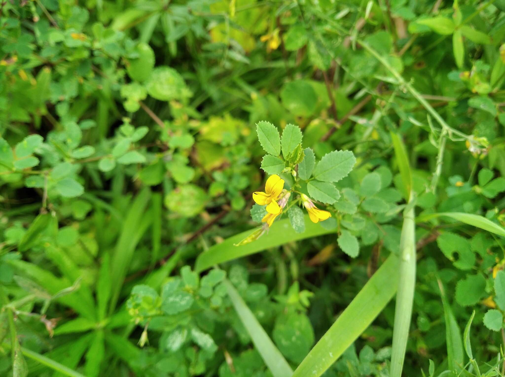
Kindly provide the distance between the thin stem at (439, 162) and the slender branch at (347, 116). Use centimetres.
Approximately 5.8 cm.
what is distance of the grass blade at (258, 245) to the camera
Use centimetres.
16.7 cm or so.
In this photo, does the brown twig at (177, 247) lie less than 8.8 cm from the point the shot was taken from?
No
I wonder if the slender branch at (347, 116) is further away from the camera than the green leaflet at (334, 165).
Yes
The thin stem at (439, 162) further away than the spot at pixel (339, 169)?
Yes
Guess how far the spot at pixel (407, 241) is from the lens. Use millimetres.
Somewhere near 145 mm.
